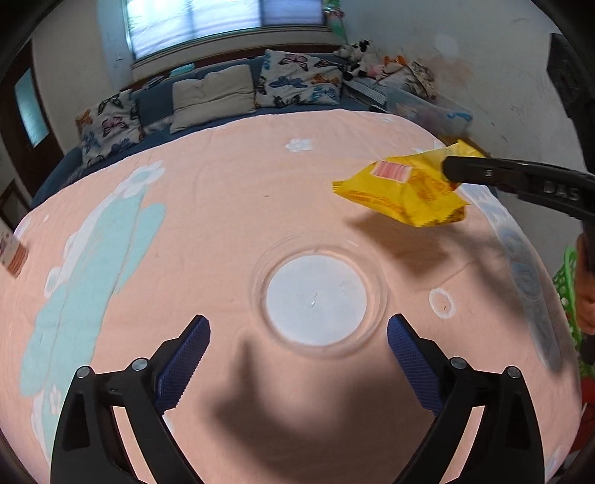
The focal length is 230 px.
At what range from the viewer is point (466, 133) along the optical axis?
82.0 centimetres

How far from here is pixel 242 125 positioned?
0.36 meters

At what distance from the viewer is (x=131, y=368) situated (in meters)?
0.06

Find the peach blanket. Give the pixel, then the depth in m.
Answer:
(223, 208), 0.229 m

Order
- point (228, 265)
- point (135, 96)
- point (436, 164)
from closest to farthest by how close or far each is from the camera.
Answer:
point (436, 164) → point (228, 265) → point (135, 96)

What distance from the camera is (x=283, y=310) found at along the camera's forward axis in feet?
0.53

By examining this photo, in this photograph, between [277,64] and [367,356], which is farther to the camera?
[277,64]

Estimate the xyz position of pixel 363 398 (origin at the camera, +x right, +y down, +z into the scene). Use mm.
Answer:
(42, 93, 121)

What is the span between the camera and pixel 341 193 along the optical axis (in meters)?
0.17

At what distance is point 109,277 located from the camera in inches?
7.26

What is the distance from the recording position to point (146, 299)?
16.9 centimetres

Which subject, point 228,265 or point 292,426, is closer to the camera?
point 292,426

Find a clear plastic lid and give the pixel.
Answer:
[316,298]

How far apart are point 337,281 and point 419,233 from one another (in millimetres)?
101

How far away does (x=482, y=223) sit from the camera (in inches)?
8.24

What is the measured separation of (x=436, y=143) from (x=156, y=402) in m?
0.48

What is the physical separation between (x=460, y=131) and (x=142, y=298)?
4.402 feet

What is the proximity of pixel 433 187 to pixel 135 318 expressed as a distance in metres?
0.25

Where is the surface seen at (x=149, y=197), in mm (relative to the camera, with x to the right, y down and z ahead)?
(-198, -76, 255)
